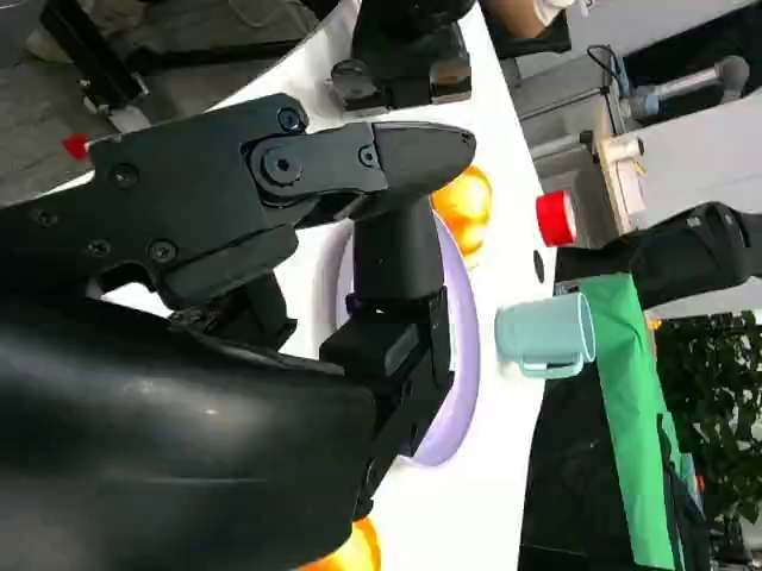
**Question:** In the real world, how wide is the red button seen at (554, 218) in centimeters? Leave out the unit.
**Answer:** 5.7

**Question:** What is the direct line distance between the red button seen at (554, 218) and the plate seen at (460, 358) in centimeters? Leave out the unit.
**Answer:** 46.2

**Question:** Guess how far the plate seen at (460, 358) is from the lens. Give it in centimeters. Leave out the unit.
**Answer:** 40.8

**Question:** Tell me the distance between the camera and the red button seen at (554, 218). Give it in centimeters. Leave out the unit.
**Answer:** 77.4

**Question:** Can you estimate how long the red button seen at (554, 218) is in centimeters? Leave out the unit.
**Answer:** 9.4

